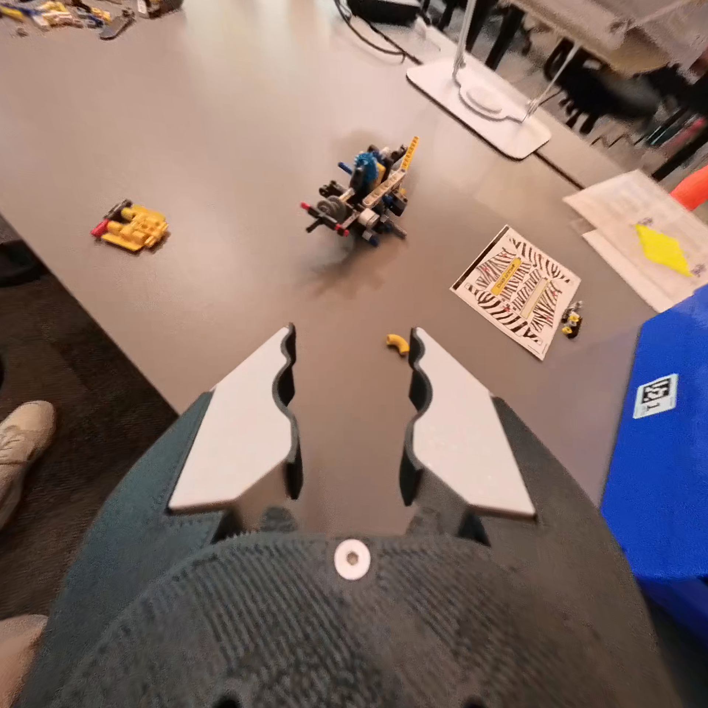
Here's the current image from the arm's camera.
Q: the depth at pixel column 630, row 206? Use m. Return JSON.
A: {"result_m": 0.461}
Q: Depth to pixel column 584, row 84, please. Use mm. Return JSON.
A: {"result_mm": 1654}
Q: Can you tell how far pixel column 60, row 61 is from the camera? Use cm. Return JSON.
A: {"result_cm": 27.6}
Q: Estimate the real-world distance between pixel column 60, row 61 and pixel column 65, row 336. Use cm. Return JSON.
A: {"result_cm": 79.1}
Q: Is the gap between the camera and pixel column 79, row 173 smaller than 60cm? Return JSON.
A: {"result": true}
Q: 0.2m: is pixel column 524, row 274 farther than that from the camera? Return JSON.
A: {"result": true}
